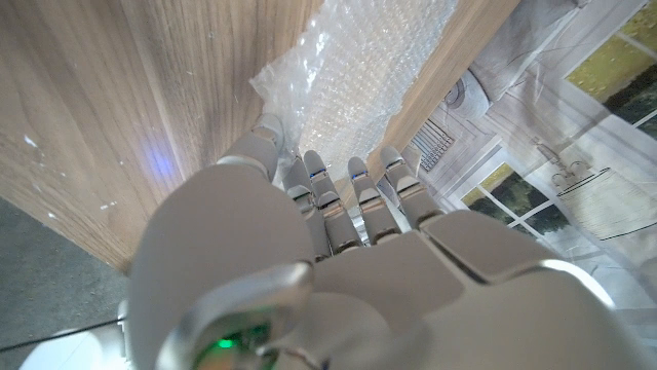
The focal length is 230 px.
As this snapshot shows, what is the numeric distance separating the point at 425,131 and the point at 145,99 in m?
0.695

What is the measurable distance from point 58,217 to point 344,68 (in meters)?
0.301

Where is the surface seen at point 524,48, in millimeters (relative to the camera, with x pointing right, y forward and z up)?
(403, 460, 262)

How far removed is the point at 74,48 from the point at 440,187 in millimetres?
790

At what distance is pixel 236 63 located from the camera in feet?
0.606

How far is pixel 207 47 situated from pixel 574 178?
0.670 metres

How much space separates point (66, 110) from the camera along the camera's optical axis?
0.142 m

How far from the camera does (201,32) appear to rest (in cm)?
15.4

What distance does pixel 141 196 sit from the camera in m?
0.228

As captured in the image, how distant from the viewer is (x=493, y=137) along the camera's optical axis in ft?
1.854

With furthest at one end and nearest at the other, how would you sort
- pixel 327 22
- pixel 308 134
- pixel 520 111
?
pixel 520 111, pixel 308 134, pixel 327 22

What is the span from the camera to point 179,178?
24.0 centimetres

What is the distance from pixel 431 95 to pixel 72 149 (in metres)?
0.586

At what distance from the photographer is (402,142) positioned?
0.675m

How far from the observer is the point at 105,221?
0.734 ft

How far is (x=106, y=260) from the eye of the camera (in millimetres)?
268

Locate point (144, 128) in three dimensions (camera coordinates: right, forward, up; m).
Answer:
(-0.141, 0.179, 0.045)

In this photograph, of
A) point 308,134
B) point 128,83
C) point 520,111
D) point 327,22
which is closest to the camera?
point 128,83

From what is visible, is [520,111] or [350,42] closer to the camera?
[350,42]

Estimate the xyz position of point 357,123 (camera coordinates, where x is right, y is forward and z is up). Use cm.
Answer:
(5.8, 39.1, 10.5)

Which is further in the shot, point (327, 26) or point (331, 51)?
point (331, 51)

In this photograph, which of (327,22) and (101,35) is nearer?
(101,35)

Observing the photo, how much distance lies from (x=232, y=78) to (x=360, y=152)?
0.345 meters
